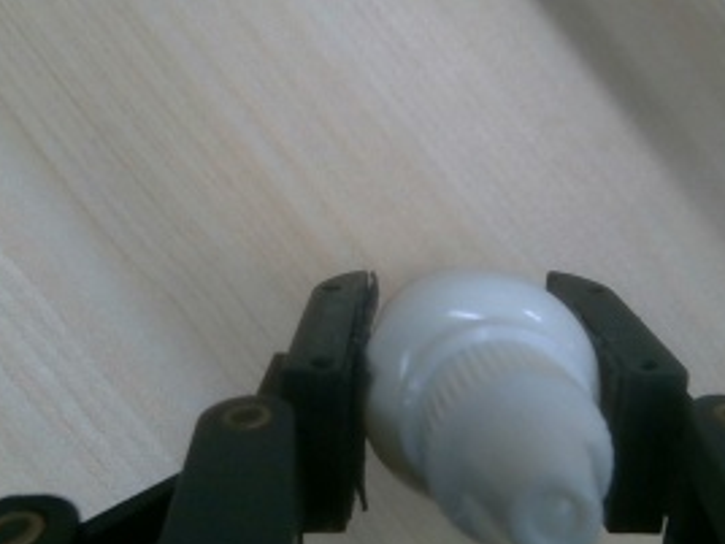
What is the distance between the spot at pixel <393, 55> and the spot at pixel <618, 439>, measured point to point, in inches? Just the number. 3.8
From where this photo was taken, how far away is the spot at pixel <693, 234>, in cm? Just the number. 13.3
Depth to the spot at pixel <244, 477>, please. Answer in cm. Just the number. 6.1
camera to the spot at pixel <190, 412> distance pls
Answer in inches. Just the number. 5.3
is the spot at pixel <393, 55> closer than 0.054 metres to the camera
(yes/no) No
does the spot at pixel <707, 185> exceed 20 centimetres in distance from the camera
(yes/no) No
